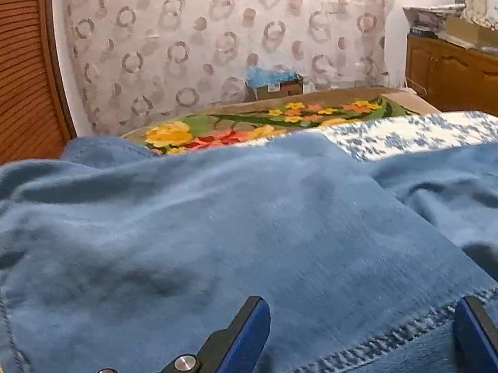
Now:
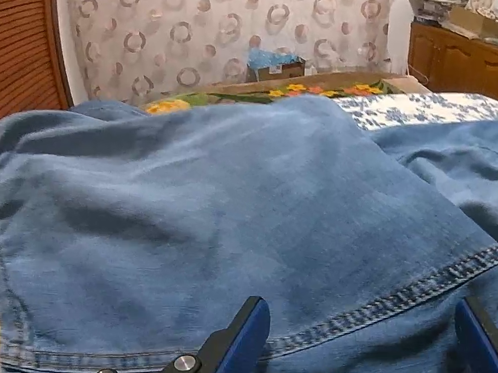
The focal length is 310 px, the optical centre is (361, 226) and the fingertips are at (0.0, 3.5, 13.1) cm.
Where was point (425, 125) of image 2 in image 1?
[425, 151]
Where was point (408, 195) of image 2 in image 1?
[406, 234]
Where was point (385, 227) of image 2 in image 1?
[381, 268]
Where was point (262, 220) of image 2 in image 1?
[260, 266]
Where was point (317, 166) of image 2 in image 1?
[313, 211]
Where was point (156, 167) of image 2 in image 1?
[153, 212]
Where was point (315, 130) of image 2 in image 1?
[311, 172]
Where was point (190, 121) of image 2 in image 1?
[187, 164]
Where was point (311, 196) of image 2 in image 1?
[307, 241]
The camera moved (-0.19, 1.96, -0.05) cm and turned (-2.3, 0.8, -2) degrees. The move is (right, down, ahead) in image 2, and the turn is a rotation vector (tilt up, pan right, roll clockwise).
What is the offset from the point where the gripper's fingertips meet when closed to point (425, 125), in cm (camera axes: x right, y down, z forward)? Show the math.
Same point in image 1: (425, 151)
Lens distortion: too large to triangulate
Depth ≈ 30.6 cm
Right of the camera ≈ 6.7 cm
Down from the camera ≈ -10.6 cm
From the fingertips = (right, down, depth) - fingertips = (6.7, -10.6, 30.6) - (0.0, 3.5, 13.1) = (6.7, -14.1, 17.5) cm
Between the fingers? no
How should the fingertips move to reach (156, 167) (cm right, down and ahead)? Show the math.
Same point in image 1: (153, 212)
Lens distortion: too large to triangulate
Depth ≈ 14.9 cm
Right of the camera ≈ -11.9 cm
Down from the camera ≈ -3.4 cm
From the fingertips = (right, down, depth) - fingertips = (-11.9, -3.4, 14.9) - (0.0, 3.5, 13.1) = (-11.9, -6.9, 1.8) cm
Between the fingers? no
